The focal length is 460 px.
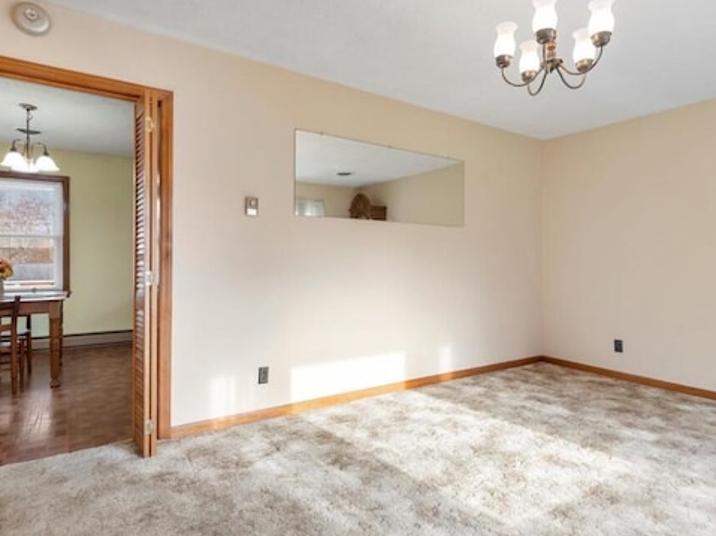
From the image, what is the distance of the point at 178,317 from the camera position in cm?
288

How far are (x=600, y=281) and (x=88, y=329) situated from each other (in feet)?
20.1

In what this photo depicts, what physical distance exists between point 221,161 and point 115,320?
4.17 m

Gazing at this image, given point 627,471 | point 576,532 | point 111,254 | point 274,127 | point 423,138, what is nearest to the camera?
point 576,532

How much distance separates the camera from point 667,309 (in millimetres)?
4025

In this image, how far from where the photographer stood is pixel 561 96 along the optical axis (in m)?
3.70

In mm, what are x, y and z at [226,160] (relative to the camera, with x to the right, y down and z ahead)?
(-874, -719, 3039)

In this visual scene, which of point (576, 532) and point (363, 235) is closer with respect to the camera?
point (576, 532)

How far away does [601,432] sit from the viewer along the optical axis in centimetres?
299

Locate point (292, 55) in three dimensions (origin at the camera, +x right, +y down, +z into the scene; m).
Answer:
(-0.44, -1.43, 3.06)

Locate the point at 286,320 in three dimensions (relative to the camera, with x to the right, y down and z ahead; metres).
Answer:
(-0.52, 0.38, 3.32)

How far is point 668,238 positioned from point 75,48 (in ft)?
15.3

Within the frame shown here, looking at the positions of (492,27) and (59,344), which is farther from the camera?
(59,344)

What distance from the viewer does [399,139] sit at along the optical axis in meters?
3.90

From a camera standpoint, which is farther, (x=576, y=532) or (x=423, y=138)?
(x=423, y=138)

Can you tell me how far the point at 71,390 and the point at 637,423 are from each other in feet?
14.7

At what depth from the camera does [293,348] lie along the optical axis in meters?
3.36

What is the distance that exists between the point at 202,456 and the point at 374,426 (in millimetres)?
1108

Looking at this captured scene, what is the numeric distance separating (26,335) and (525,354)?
199 inches

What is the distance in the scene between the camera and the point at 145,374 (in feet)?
8.60

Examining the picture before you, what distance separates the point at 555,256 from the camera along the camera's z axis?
16.2 ft

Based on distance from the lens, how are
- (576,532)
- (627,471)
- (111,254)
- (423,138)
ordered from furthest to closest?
(111,254) > (423,138) > (627,471) > (576,532)

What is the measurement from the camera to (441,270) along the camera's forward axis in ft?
13.9
